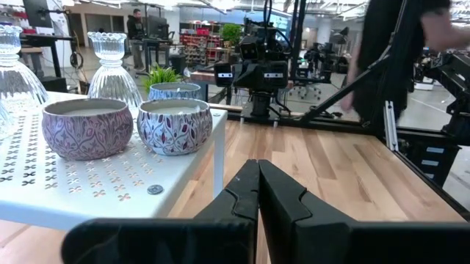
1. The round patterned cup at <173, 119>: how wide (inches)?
roughly 2.4 in
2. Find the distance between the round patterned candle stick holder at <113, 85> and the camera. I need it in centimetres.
roughly 28.2 cm
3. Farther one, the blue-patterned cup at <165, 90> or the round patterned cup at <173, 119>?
the blue-patterned cup
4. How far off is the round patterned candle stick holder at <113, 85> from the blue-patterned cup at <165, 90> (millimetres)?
roughly 62 mm
